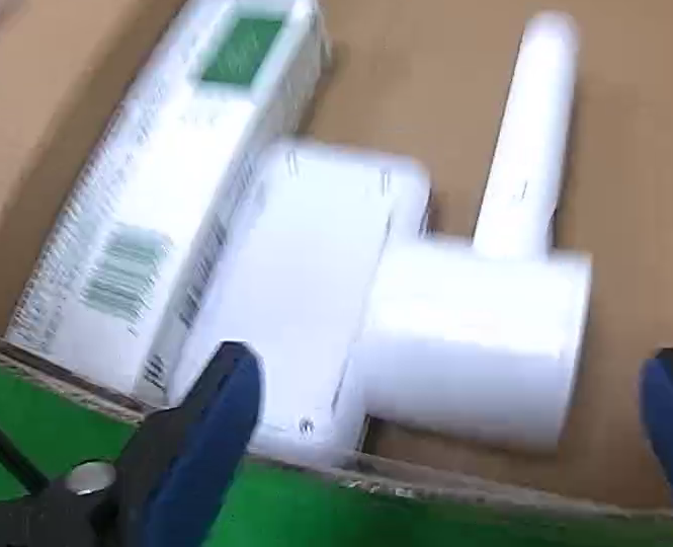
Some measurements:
When you look at this picture and think about how far things are from the camera, which would you say is nearer, point (352,99) or point (376,236)? Answer in a sentence. Point (376,236) is nearer the lens.
Between point (260,306) and point (338,452), how far is it? (Unit: inches) Tell me briefly. About 2.0 in, straight-line.
Is point (279,218) farther from the camera than point (547,274), or is it the other way around? Tell me briefly. Point (279,218), by depth.
Which is closer: point (260,306), point (338,452)? Tell me briefly. Point (338,452), it seems.
Check whether the distance from the camera to point (251,380) is below 10 in. True or false? True.
